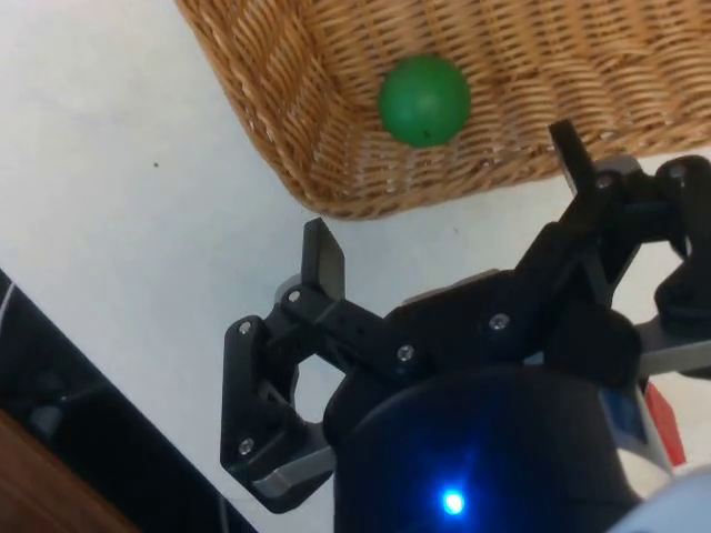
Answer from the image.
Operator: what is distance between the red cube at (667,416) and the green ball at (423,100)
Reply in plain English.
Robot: Straight line: 0.327 m.
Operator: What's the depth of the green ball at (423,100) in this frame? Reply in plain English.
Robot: Depth: 0.308 m.
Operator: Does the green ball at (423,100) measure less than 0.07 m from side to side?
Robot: Yep.
